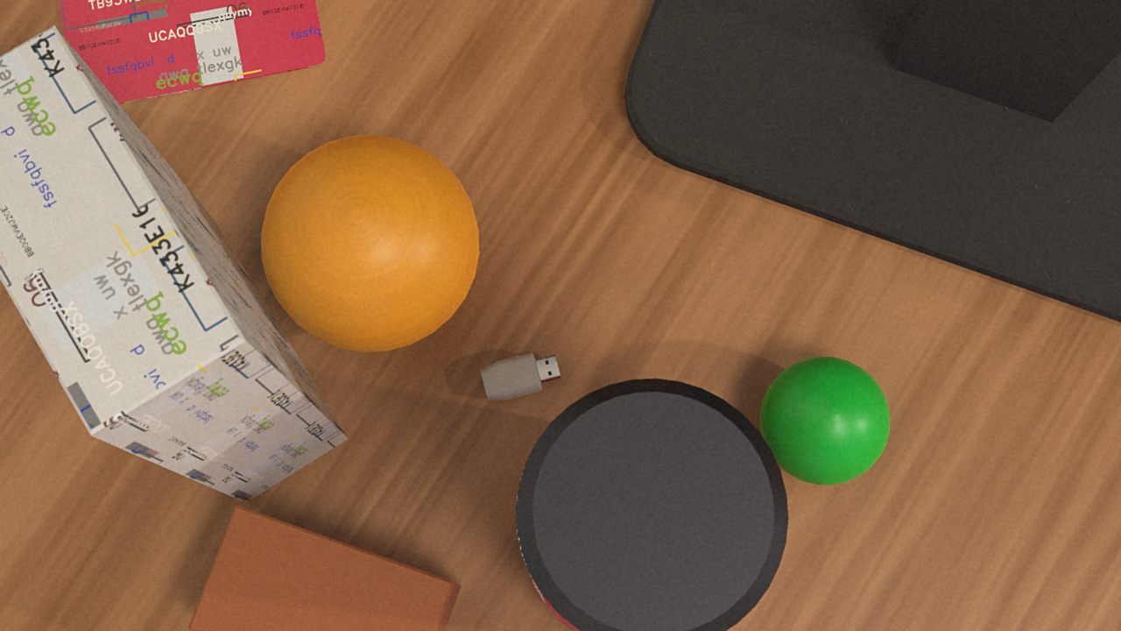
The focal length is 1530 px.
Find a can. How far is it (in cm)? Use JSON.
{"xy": [652, 511], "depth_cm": 36.6}
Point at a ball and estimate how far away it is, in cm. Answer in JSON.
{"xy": [825, 420], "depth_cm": 45.4}
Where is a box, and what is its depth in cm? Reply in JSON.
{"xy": [141, 289], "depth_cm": 33.0}
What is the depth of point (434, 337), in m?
0.50
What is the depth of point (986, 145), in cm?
50.2
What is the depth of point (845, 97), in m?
0.51
